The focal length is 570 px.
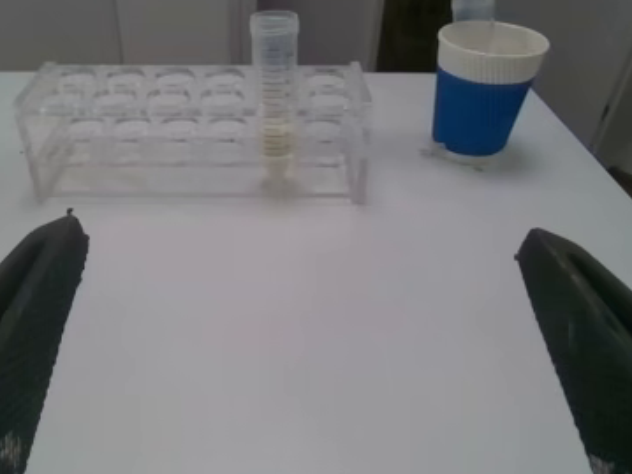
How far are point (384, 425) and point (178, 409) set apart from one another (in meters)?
0.10

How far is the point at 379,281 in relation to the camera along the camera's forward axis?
13.96 inches

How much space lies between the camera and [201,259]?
359 mm

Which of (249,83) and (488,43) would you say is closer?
(249,83)

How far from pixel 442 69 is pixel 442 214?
0.11m

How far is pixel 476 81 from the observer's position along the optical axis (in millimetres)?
432

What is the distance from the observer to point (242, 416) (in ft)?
0.88

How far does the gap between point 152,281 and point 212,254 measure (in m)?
0.04

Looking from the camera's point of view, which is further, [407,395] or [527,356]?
[527,356]

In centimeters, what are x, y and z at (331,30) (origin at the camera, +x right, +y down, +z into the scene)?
(3.0, -44.1, 126.1)

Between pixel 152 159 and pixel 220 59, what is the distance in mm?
790

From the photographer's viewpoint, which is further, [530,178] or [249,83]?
[530,178]

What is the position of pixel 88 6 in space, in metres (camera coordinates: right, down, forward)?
(-0.520, -0.528, 1.283)

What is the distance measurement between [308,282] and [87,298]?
133mm

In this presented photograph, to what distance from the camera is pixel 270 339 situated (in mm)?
310

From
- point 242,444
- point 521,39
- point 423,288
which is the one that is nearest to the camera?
point 242,444

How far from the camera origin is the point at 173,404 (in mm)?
271

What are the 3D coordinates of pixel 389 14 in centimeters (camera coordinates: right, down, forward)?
(34.0, -104.3, 280.1)

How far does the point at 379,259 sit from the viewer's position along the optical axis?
37.1 centimetres

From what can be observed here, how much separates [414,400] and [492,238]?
0.15 metres

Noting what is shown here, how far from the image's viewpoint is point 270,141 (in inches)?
15.58

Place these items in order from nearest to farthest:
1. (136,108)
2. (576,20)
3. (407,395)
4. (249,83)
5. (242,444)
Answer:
(242,444) → (407,395) → (136,108) → (249,83) → (576,20)

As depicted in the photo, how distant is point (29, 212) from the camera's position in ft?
1.29
